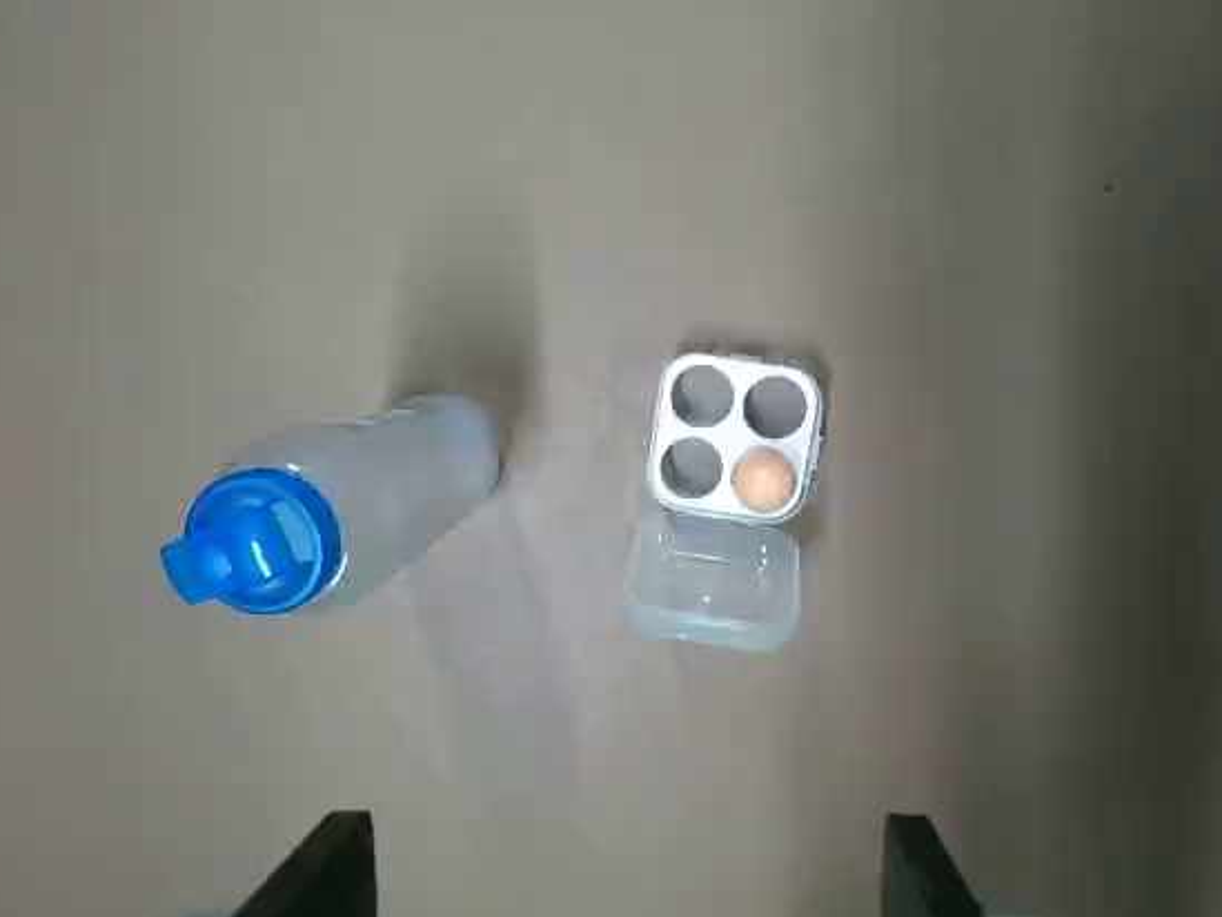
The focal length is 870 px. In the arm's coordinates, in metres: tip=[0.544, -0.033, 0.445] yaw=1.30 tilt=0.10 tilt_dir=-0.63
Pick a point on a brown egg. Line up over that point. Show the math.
Brown egg: at (762, 479)
Where the gripper would land: (701, 481)
Error right in the picture: about 0.039 m
Error up in the picture: about 0.006 m
Picture right, in the arm's axes = (cos(yaw), sin(yaw)) = (cos(1.30), sin(1.30)) = (0.267, 0.964)
Picture up, in the arm's axes = (-sin(yaw), cos(yaw)) = (-0.964, 0.267)
Move = error right * picture right + error up * picture up = 0.039 * (0.267, 0.964) + 0.006 * (-0.964, 0.267) = (0.005, 0.039) m
Goal = tip + move = (0.544, -0.033) + (0.005, 0.039) = (0.549, 0.006) m
Distance to move = sqrt(0.005^2 + 0.039^2) = 0.039 m
Lined up to begin with (within 0.02 m)? 0.039 >= 0.02, so no
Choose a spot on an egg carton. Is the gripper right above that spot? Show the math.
Egg carton: at (724, 406)
Where the gripper would land: (701, 481)
Error right in the picture: about 0.015 m
Error up in the picture: about 0.050 m
Picture right, in the arm's axes = (cos(yaw), sin(yaw)) = (cos(1.30), sin(1.30)) = (0.267, 0.964)
Picture up, in the arm's axes = (-sin(yaw), cos(yaw)) = (-0.964, 0.267)
Move = error right * picture right + error up * picture up = 0.015 * (0.267, 0.964) + 0.050 * (-0.964, 0.267) = (-0.044, 0.028) m
Goal = tip + move = (0.544, -0.033) + (-0.044, 0.028) = (0.500, -0.005) m
Distance to move = sqrt((-0.044)^2 + 0.028^2) = 0.052 m
Lined up (within 0.02 m)? 0.052 >= 0.02, so no
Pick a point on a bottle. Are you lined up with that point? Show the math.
Bottle: at (323, 510)
Where the gripper would land: (701, 481)
Error right in the picture: about -0.157 m
Error up in the picture: about 0.019 m (measured parallel to the ground, though from here the point appears below the landing spot)
Picture right, in the arm's axes = (cos(yaw), sin(yaw)) = (cos(1.30), sin(1.30)) = (0.267, 0.964)
Picture up, in the arm's axes = (-sin(yaw), cos(yaw)) = (-0.964, 0.267)
Move = error right * picture right + error up * picture up = -0.157 * (0.267, 0.964) + 0.019 * (-0.964, 0.267) = (-0.060, -0.146) m
Goal = tip + move = (0.544, -0.033) + (-0.060, -0.146) = (0.484, -0.179) m
Distance to move = sqrt((-0.060)^2 + (-0.146)^2) = 0.158 m
Lined up (within 0.02 m)? 0.158 >= 0.02, so no
